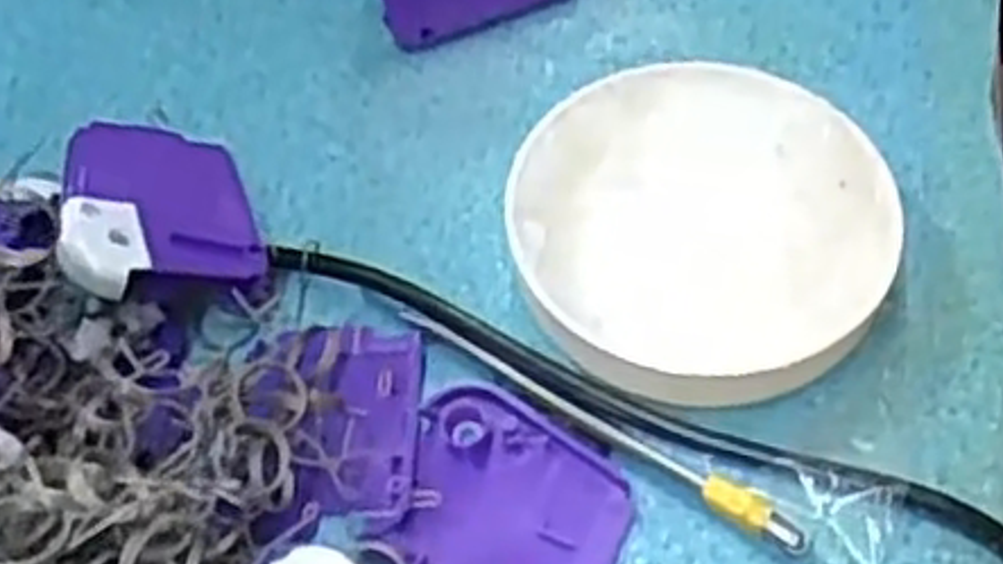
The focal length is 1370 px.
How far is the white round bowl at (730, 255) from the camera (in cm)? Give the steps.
Endpoints: (504, 228), (905, 228)
Physical size ~ 11.3 cm
Size in the image = 905 - 504 = 401 px
Depth = focal length * physical size / size in the image = 1370 * 11.3 / 401 = 38.6 cm
